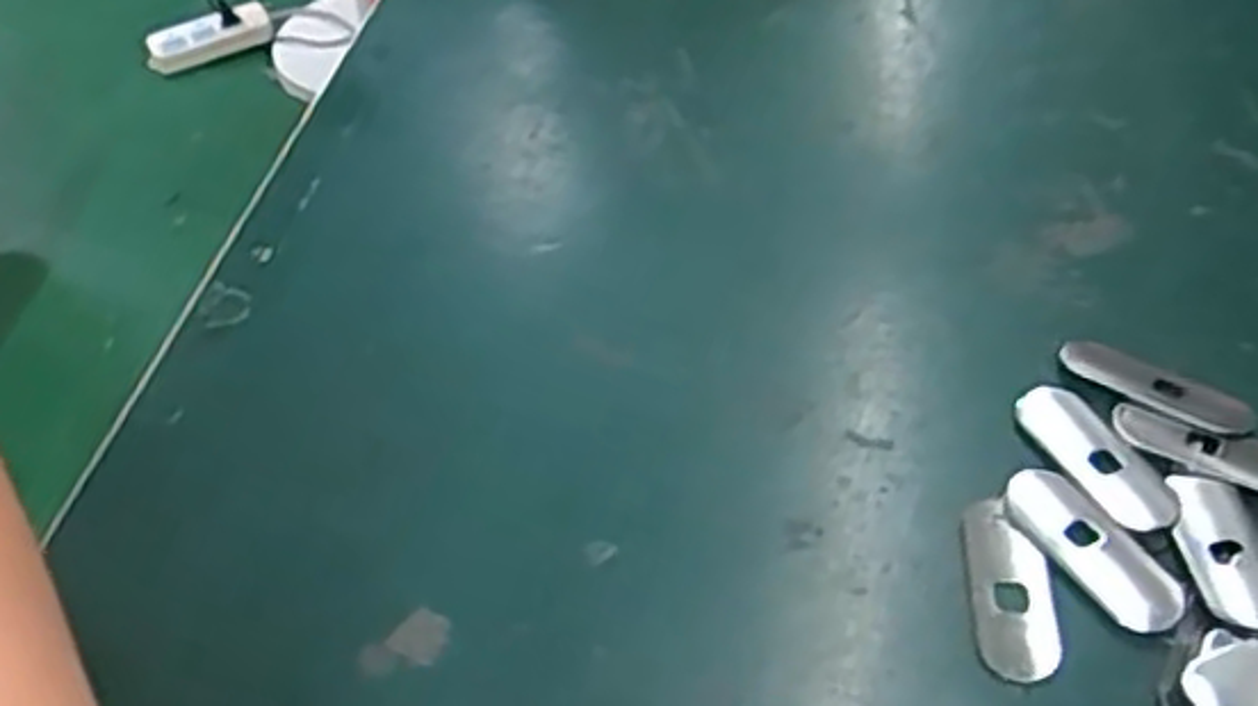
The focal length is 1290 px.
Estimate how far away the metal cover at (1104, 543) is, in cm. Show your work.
Opposite edges: (1015, 473), (1173, 627)
Actual size ≈ 5.3 cm
Apparent size = √((1173 - 1015)² + (627 - 473)²) = 221 px
Depth = focal length · actual size / apparent size = 1290 · 5.3 / 221 = 30.9 cm
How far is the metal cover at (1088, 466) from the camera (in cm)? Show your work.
Opposite edges: (1028, 390), (1167, 527)
Actual size ≈ 4.9 cm
Apparent size = √((1167 - 1028)² + (527 - 390)²) = 195 px
Depth = focal length · actual size / apparent size = 1290 · 4.9 / 195 = 32.4 cm
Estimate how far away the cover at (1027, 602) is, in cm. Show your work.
Opposite edges: (993, 498), (1026, 684)
Actual size ≈ 4.5 cm
Apparent size = √((1026 - 993)² + (684 - 498)²) = 189 px
Depth = focal length · actual size / apparent size = 1290 · 4.5 / 189 = 30.7 cm
